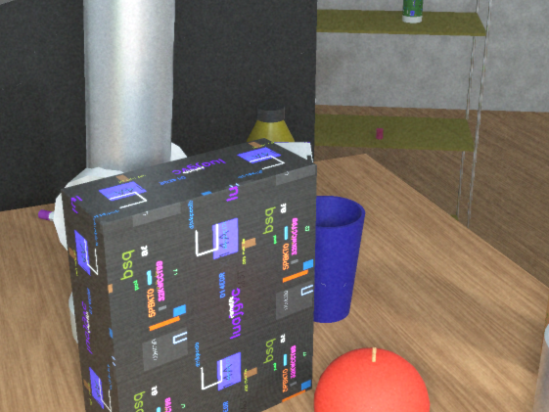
Tell me the distance from the viewpoint to the cup at x=336, y=255.
Around 712 millimetres
What's the camera depth reading for the box at x=192, y=295?
Around 559 millimetres
Give me the depth of the surface at x=143, y=344.
Around 549 millimetres
How much extra distance from the camera does the surface at x=347, y=190 have compared with the surface at x=122, y=21?
Around 411 millimetres
I want the one farther from the camera, the surface at x=250, y=297 or the surface at x=336, y=224.
The surface at x=336, y=224
What depth would a depth sensor at the camera report for the surface at x=209, y=282?
Around 564 millimetres
How far does the surface at x=113, y=128 lie from the point of view of this shot?
Around 631 millimetres
